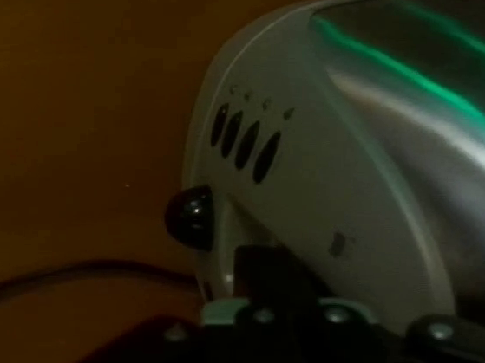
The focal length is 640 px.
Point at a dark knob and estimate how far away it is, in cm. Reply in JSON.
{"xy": [189, 213], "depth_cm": 23.1}
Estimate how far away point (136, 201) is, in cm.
30.4
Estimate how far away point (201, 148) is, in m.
0.243
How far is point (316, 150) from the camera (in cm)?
17.2
